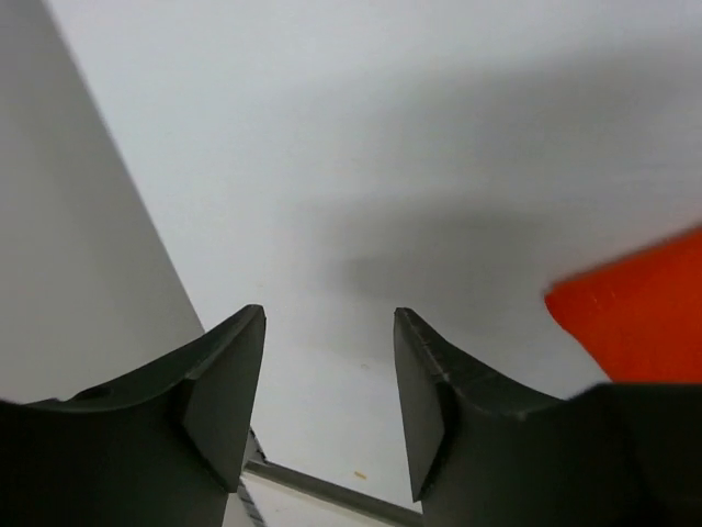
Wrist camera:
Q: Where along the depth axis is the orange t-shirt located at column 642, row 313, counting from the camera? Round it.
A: About 14 cm.
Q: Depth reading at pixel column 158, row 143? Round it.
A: About 21 cm.
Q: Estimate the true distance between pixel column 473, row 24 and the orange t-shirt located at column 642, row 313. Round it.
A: About 11 cm.
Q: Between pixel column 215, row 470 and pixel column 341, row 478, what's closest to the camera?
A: Pixel column 215, row 470.
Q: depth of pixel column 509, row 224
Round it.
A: About 15 cm.
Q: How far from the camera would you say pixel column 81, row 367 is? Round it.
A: About 29 cm.
